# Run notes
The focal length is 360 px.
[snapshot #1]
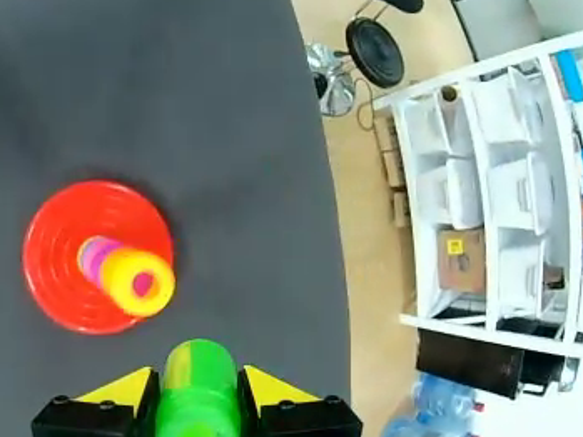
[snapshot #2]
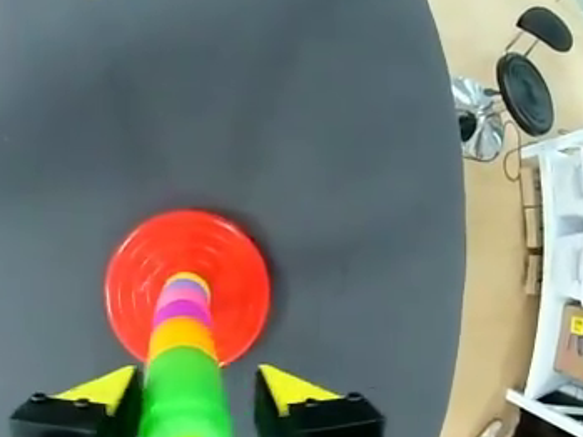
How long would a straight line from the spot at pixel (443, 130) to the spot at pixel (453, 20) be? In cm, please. roughly 137.7 cm
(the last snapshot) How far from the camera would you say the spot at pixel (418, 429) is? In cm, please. roughly 40.0 cm
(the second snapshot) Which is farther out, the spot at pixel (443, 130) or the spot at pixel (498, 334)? the spot at pixel (498, 334)
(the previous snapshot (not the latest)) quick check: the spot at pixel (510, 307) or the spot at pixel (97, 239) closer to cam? the spot at pixel (97, 239)
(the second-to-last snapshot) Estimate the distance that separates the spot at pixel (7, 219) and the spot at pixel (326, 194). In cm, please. roughly 42.9 cm
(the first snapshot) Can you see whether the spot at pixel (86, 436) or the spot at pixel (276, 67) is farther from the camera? the spot at pixel (276, 67)
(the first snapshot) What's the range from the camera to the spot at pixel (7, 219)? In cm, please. roughly 28.9 cm
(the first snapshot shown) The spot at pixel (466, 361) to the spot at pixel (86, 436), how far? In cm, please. roughly 197.2 cm
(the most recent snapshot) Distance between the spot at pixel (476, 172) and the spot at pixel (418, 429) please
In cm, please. roughly 118.0 cm
